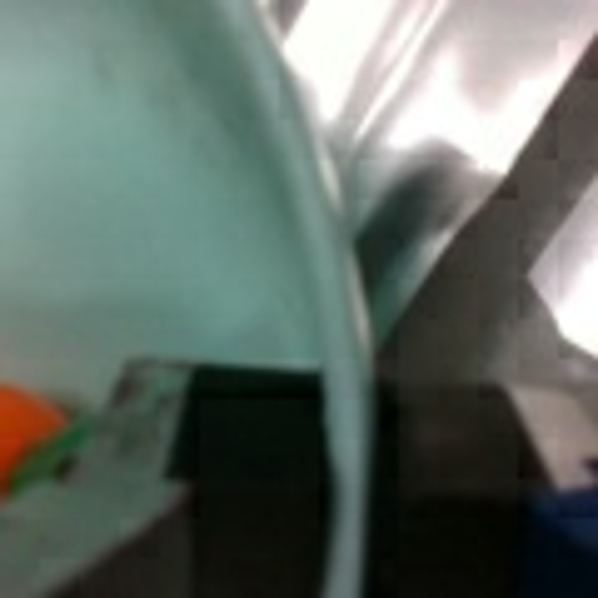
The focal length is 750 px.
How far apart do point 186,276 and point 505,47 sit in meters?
0.063

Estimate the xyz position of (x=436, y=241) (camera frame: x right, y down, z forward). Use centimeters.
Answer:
(1.8, -1.3, 11.9)

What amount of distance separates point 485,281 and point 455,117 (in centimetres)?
3.0

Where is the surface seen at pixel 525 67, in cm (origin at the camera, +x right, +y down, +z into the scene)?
(3.1, -4.0, 11.8)

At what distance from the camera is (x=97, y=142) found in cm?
9.4

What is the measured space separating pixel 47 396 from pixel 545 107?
0.283ft

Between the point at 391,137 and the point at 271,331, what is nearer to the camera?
the point at 271,331

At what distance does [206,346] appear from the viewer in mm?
95

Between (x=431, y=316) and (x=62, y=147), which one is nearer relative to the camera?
(x=62, y=147)

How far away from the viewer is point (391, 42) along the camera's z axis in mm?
125

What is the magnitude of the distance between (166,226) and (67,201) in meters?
0.015

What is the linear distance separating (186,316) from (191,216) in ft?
0.041

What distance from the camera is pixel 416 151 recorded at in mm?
123

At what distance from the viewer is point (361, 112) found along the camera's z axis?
4.97 inches

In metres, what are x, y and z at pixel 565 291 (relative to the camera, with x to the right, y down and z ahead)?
(0.043, -0.006, 0.136)

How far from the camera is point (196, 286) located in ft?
0.309

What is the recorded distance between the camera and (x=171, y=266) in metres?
0.095

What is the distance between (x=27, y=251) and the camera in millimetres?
102

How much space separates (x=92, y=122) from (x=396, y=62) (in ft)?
0.169

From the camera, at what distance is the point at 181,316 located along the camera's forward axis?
9.6 cm
